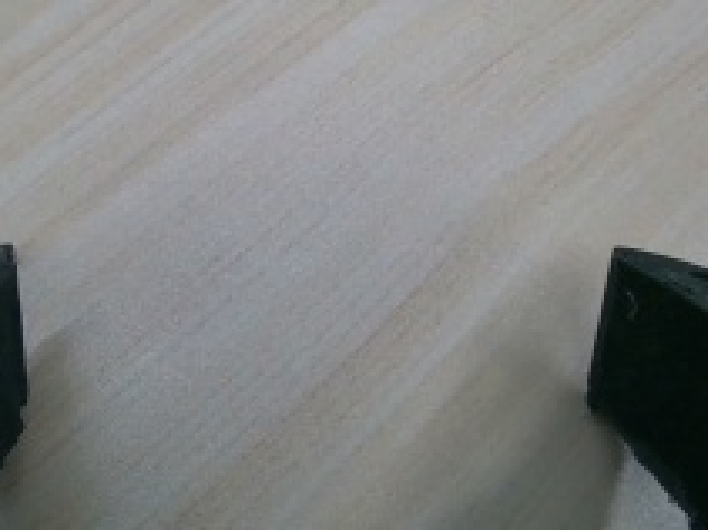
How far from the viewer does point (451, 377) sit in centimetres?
11.2

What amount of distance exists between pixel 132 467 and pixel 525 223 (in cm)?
7.3

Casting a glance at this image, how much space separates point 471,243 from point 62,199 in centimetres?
6.8

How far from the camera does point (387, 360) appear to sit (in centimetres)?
11.2

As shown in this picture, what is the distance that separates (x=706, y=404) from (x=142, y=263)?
7.8 centimetres

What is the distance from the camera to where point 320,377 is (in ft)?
0.360

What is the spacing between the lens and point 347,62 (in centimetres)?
13.5

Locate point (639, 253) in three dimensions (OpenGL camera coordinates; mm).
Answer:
(34, 1, -93)

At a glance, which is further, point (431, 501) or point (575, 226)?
point (575, 226)

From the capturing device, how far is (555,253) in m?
0.124

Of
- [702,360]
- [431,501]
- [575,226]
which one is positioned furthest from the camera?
[575,226]

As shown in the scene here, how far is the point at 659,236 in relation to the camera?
0.128m

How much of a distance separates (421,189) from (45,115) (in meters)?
0.067

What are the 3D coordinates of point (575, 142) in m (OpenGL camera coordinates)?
(0.038, 0.022, -0.134)

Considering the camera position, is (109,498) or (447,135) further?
(447,135)

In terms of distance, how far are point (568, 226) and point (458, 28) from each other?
0.044 meters

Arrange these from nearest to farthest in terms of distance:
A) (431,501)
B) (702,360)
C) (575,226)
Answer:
(702,360) < (431,501) < (575,226)

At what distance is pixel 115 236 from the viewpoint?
0.375 ft

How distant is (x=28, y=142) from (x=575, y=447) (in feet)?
0.328

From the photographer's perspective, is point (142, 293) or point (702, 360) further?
point (142, 293)

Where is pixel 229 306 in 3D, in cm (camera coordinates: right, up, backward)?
(-2.0, -0.7, -11.2)

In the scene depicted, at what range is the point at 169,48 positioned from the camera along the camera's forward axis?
132 mm

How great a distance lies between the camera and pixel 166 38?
0.133m
